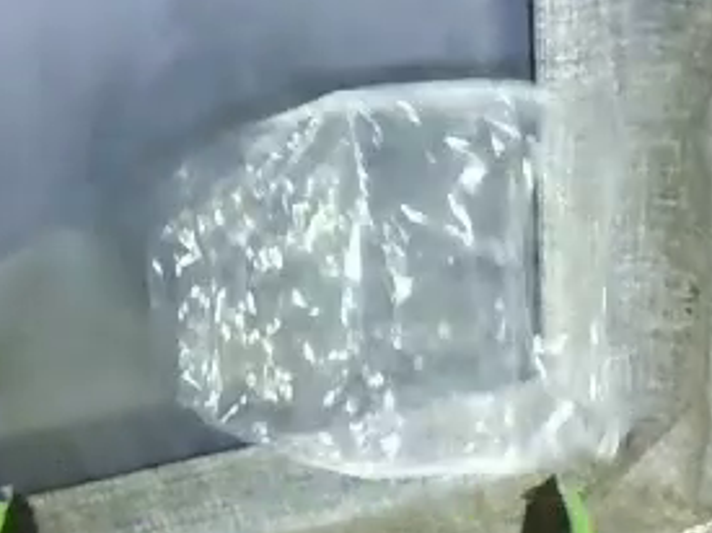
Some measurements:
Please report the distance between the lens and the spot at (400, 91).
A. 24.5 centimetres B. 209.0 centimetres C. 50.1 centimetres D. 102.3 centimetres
A
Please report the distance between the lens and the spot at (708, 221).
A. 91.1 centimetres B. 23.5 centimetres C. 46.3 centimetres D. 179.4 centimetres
B
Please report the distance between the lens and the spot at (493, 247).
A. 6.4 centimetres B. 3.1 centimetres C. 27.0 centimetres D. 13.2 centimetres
C
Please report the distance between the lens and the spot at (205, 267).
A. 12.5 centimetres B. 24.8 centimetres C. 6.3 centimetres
B
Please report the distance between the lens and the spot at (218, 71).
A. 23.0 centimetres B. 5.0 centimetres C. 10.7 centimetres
A
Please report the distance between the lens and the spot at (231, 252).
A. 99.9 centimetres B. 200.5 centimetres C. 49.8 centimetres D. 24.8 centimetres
D
